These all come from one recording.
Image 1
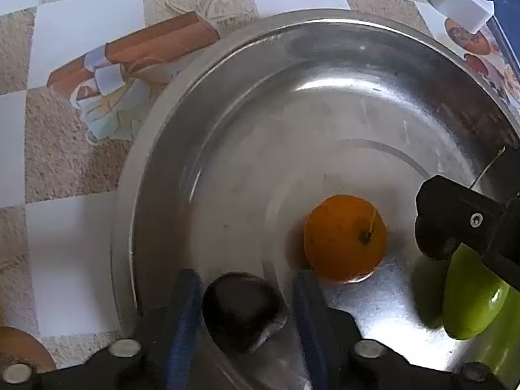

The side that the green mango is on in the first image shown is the right.
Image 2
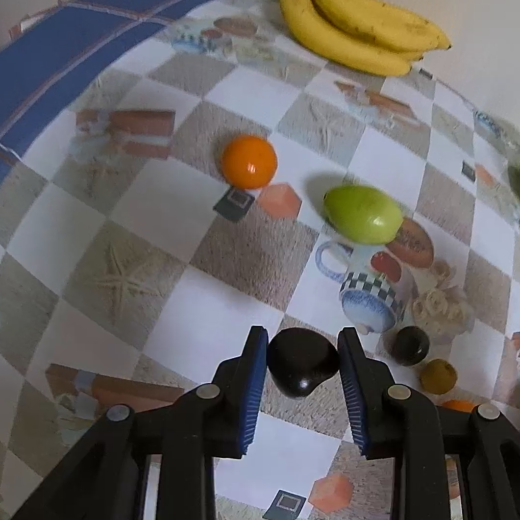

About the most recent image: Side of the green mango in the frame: right.
